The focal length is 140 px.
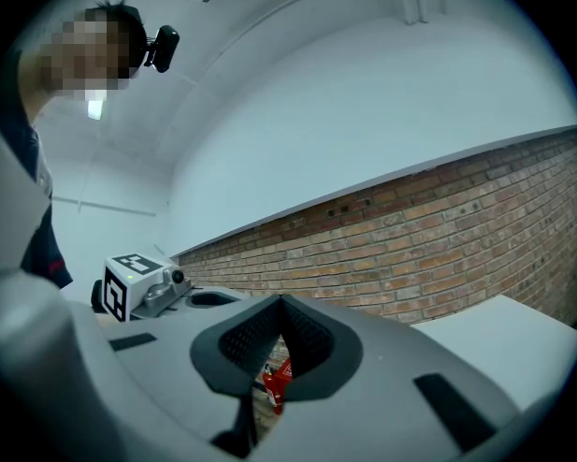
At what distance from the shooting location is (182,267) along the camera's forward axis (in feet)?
5.785

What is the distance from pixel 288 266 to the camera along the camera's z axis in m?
0.856

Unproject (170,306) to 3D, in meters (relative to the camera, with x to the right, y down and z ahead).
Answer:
(-0.132, 0.086, 0.121)

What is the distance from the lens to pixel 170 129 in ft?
4.711

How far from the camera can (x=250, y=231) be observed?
105.2 centimetres

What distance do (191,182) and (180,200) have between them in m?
0.351

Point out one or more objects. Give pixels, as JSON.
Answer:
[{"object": "table", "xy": [514, 320]}]

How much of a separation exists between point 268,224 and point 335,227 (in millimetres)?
448

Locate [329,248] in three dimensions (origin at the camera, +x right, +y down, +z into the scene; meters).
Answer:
(0.219, 0.092, 0.735)

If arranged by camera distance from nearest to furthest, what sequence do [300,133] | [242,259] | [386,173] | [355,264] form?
[386,173]
[355,264]
[300,133]
[242,259]

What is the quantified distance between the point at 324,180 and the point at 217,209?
0.877 metres

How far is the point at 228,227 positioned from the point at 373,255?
92.3 cm

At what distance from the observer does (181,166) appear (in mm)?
1864

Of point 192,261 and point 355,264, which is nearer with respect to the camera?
point 355,264

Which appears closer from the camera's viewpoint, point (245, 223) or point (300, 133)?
point (300, 133)

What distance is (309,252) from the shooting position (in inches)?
31.30

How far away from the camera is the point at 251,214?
2.830 ft

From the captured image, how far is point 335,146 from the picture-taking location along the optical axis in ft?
1.998
